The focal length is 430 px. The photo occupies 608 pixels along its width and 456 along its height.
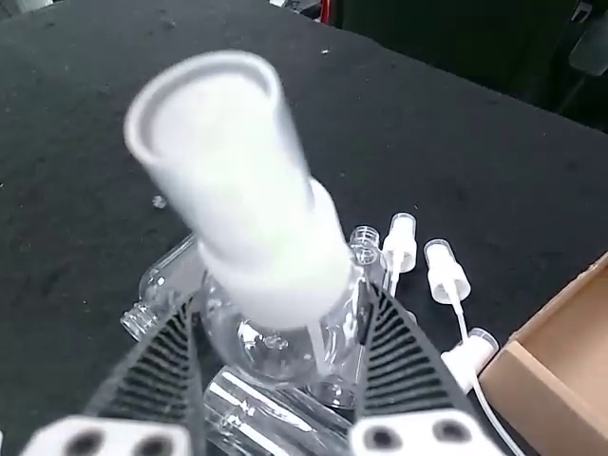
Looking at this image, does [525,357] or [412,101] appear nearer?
[525,357]

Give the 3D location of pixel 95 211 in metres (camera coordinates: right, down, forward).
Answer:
(-0.142, -0.010, 0.306)

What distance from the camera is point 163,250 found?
11.30 inches

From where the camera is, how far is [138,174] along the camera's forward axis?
332 millimetres

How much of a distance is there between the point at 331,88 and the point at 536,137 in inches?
7.14

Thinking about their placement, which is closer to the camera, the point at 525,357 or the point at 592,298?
the point at 525,357

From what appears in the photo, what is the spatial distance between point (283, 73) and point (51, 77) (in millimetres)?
219

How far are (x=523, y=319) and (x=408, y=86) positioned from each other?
23.3 centimetres

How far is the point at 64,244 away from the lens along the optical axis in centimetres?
28.8

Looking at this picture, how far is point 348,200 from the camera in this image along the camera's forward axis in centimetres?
31.7

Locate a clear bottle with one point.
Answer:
[286,347]

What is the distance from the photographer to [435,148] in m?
0.35

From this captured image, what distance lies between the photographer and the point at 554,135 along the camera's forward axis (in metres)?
0.37

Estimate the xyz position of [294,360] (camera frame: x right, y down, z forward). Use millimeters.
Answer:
(-1, 36, 114)

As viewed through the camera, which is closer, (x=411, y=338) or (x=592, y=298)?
(x=411, y=338)

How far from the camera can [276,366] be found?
115 millimetres

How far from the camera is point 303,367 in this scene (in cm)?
11.6

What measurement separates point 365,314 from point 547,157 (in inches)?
12.14
